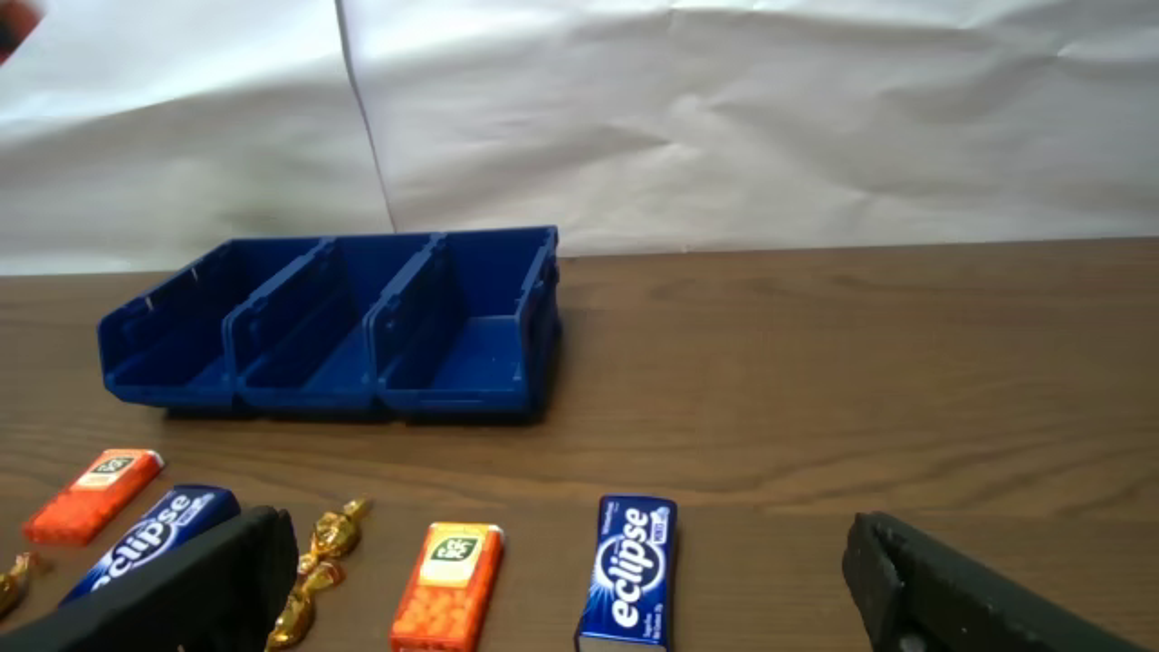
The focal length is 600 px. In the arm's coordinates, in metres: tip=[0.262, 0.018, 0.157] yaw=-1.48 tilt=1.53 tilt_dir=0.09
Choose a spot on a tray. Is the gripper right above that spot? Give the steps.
Tray: pixel (335, 326)
Going straight down, the gripper lands: below the image
Gap right in the image: about -0.222 m
Gap up in the image: about 0.355 m
Image right, in the arm's axes = (cos(yaw), sin(yaw)) = (cos(-1.48), sin(-1.48)) = (0.091, -0.996)
Image up, in the arm's axes = (-sin(yaw), cos(yaw)) = (0.996, 0.091)
Move = gap right * image right + gap up * image up = -0.222 * (0.091, -0.996) + 0.355 * (0.996, 0.091) = (0.333, 0.253) m
Goal = tip + move = (0.262, 0.018) + (0.333, 0.253) = (0.595, 0.271) m
Distance to move = sqrt(0.333^2 + 0.253^2) = 0.418 m
Lined up (within 0.02 m)? 0.418 >= 0.02, so no
